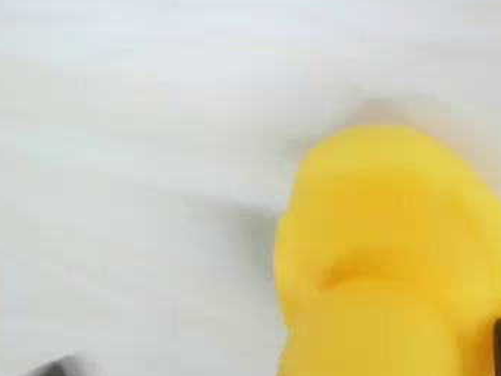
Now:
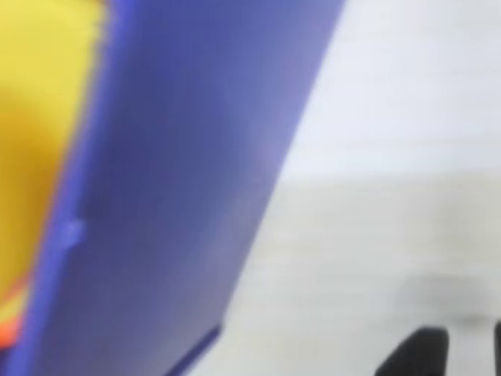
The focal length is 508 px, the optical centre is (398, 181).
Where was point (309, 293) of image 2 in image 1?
out of view
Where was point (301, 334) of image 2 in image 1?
out of view
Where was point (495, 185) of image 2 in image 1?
out of view
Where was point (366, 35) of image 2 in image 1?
out of view
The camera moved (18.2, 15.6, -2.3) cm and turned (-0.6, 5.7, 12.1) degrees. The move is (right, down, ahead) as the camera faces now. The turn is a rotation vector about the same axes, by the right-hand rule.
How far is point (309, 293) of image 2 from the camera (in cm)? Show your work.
Match in image 1: out of view, so can't triangulate
Estimated depth ≈ 13.0 cm
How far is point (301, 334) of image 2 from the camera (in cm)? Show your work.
Match in image 1: out of view, so can't triangulate
Estimated depth ≈ 13.0 cm
